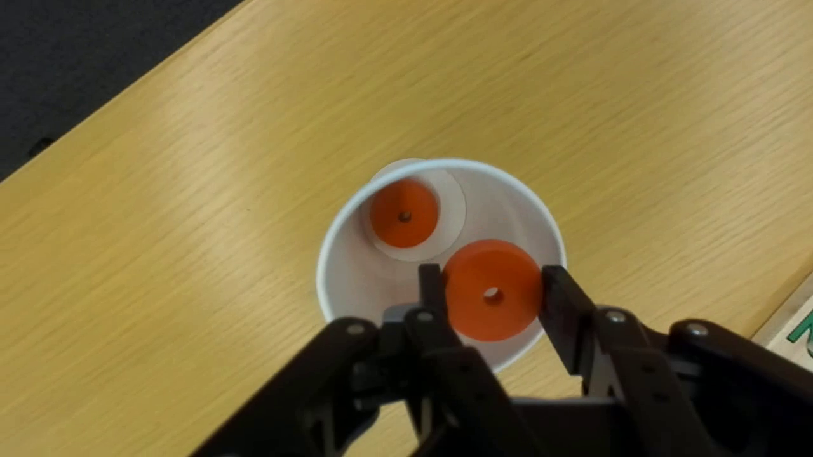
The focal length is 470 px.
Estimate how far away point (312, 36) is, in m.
0.236
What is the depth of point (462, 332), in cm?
16.4
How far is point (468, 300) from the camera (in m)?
0.161
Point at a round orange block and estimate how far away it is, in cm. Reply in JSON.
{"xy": [520, 299], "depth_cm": 16.3}
